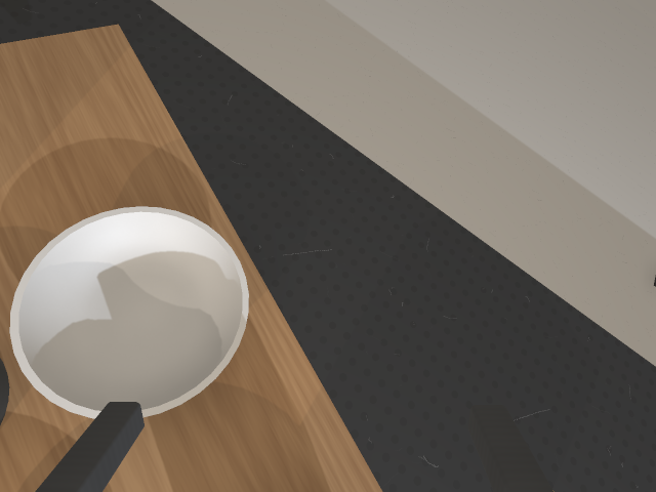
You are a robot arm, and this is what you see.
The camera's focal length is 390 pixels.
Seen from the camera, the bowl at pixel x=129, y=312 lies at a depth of 19.0 centimeters.
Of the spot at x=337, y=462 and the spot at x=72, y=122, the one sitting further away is the spot at x=72, y=122.
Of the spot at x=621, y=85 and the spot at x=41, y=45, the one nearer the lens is the spot at x=41, y=45.
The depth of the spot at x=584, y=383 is 24.7 centimeters.
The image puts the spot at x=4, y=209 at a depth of 19.6 centimeters.
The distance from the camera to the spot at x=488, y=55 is 163.0 centimeters.
